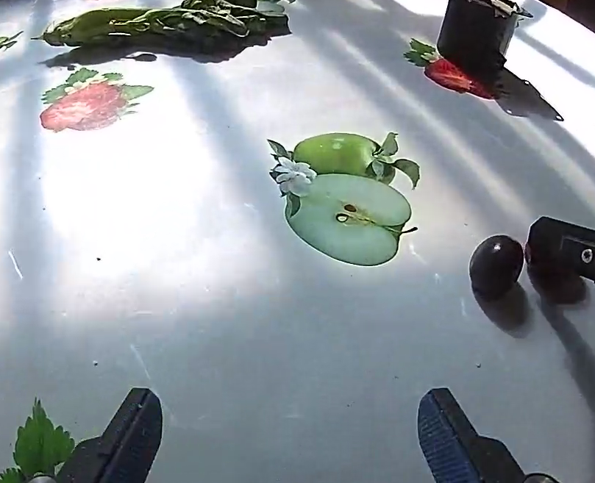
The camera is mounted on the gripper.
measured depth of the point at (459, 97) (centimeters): 28.9
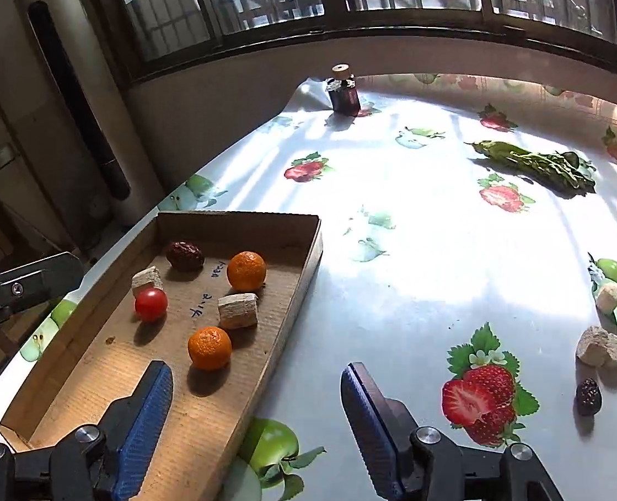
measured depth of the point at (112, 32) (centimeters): 144.8
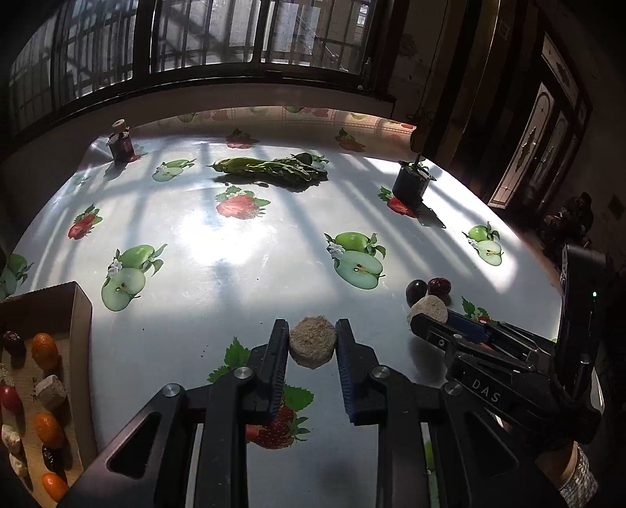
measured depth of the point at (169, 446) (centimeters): 4.2
